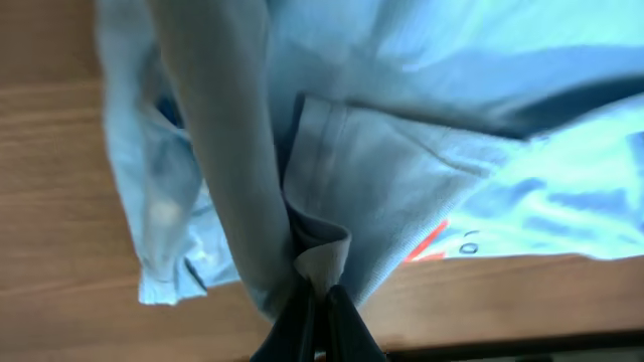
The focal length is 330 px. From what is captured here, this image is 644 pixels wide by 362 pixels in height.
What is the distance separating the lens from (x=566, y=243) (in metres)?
0.24

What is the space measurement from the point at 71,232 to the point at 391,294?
0.26 meters

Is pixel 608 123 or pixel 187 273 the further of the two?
pixel 187 273

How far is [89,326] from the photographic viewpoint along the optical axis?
31.6 cm

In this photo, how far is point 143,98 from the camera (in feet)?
0.46

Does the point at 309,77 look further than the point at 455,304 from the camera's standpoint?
No

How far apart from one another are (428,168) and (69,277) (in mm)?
283

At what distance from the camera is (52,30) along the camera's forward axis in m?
0.14

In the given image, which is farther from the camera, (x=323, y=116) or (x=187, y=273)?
(x=187, y=273)

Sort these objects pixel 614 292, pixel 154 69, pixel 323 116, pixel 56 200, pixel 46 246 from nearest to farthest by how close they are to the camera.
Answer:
pixel 154 69
pixel 323 116
pixel 56 200
pixel 46 246
pixel 614 292

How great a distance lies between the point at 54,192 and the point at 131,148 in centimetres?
7.6

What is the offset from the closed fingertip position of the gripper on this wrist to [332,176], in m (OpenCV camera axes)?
(0.006, -0.037, 0.083)

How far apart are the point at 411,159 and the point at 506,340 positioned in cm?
34.6

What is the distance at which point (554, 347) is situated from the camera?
382 mm

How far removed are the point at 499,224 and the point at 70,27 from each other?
0.26 meters

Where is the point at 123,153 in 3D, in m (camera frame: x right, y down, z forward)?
(-0.103, -0.015, 0.167)

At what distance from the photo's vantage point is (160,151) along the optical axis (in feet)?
0.47

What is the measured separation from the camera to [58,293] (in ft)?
0.89

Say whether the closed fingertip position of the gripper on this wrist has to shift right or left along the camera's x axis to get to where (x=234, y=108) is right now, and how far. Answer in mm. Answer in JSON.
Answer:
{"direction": "left", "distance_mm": 32}

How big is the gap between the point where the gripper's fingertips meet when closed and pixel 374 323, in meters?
0.28

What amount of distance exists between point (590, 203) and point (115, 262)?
33.8 cm

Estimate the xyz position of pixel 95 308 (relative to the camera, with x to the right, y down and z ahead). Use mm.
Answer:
(-206, 114, 293)

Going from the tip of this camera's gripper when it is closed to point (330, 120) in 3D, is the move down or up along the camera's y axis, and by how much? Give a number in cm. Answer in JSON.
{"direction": "up", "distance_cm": 6.5}

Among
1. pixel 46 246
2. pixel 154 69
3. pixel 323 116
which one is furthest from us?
pixel 46 246

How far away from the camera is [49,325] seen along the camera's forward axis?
310 millimetres

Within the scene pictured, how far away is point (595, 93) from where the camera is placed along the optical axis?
166mm

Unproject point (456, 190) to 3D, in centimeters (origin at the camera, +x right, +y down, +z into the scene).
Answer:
(7.6, 0.5, 18.6)
